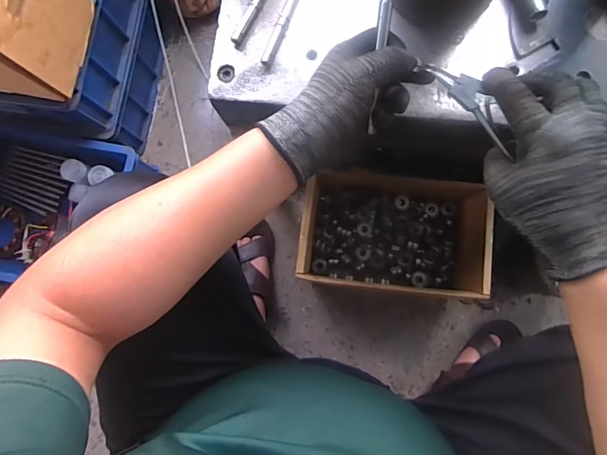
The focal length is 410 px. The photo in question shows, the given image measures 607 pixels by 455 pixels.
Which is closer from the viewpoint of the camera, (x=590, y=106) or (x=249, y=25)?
(x=590, y=106)

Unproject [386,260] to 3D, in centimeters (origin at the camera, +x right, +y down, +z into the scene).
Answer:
(16.3, 6.5, 81.5)

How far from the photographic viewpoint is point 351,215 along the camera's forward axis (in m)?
0.830

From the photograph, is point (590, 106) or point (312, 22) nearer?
point (590, 106)

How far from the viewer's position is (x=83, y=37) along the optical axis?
64.1 cm

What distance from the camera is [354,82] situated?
1.061 ft

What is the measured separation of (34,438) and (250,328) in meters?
0.279

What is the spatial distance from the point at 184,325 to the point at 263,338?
10.3 centimetres

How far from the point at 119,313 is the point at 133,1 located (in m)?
0.742

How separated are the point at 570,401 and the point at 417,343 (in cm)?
46.8

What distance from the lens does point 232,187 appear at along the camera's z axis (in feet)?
1.103

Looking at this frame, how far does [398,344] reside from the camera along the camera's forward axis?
0.873 m

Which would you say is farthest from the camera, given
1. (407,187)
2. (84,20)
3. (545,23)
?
(407,187)

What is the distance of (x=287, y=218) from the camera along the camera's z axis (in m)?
0.900

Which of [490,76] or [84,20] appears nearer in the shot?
[490,76]

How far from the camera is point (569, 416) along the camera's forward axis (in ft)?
1.331

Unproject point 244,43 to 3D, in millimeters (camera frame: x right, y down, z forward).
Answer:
(-70, -218, 472)

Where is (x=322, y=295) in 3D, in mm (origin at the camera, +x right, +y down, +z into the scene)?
(41, 143, 884)

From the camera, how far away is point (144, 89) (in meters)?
0.935

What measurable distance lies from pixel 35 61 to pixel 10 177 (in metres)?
0.482

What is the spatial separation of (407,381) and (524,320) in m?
0.266

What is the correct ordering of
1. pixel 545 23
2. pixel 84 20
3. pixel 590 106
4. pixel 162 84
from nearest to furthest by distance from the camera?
pixel 590 106
pixel 545 23
pixel 84 20
pixel 162 84

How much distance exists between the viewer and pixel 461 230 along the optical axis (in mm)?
777
